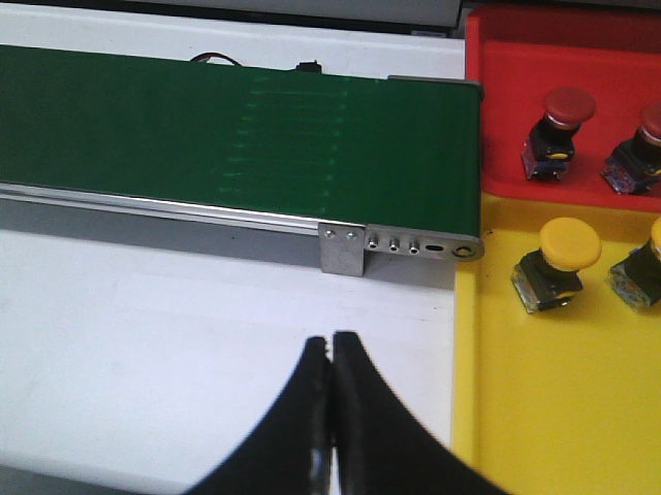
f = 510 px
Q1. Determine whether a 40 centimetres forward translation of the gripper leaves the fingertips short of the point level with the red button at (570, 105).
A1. no

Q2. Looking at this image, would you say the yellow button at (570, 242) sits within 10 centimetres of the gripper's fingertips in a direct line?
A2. no

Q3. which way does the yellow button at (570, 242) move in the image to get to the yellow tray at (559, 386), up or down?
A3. down

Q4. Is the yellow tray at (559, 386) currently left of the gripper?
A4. no

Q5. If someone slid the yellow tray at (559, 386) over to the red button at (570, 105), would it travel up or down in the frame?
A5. up

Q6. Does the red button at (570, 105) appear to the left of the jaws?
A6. no

